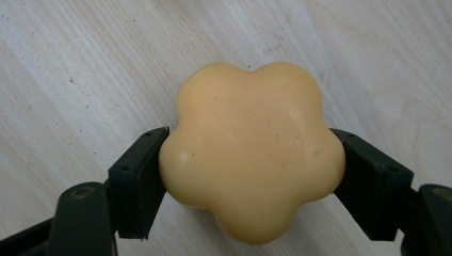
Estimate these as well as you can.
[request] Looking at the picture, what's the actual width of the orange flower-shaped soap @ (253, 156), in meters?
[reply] Around 0.058m across.
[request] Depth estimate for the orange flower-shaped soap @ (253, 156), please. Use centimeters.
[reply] Looks like 6.9cm.
